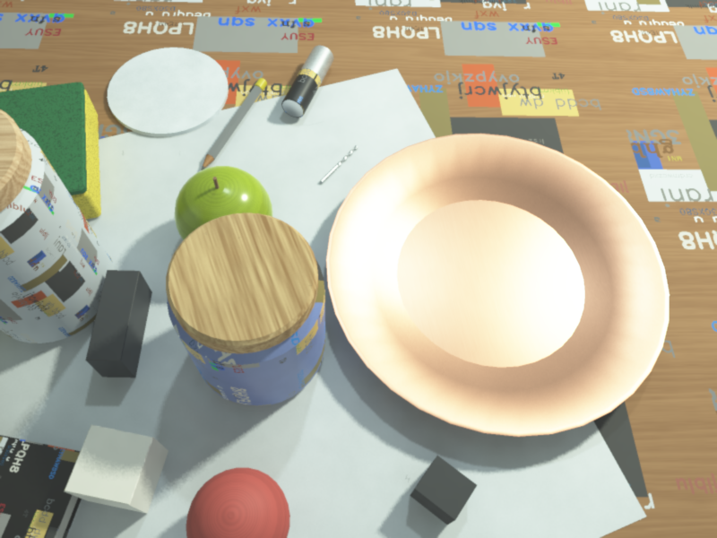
- Answer this for the image: point <559, 494> closer to the camera than the coaster located at <168, 91>? (yes/no)
- yes
- Is the separation between the battery located at <307, 82> and the camera under 30cm? (yes/no)
- no
- What's the as-the-crow-flies distance from the cube located at <117, 469> to point <559, 494>? Answer in cm. A rough figure will do. Tell me briefly.
- distance from the cube located at <117, 469> to point <559, 494> is roughly 27cm
